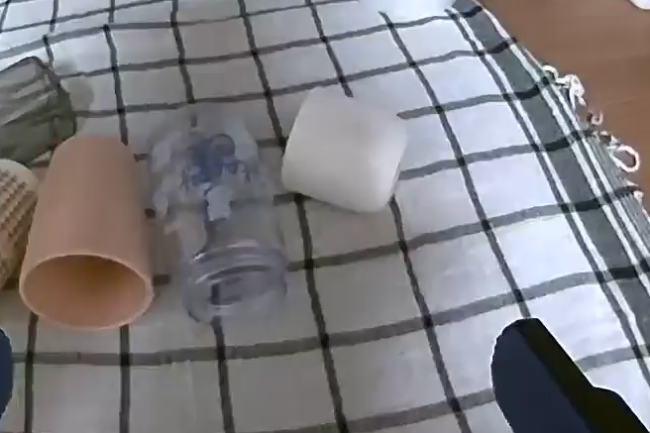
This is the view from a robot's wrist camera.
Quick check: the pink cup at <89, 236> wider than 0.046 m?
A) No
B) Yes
B
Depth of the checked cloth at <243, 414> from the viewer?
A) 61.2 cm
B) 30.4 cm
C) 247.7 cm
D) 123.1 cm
B
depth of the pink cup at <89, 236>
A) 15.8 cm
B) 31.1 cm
B
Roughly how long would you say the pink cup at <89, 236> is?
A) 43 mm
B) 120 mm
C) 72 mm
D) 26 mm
B
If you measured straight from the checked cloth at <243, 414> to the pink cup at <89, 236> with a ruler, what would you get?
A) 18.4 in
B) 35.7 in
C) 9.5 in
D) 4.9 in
D
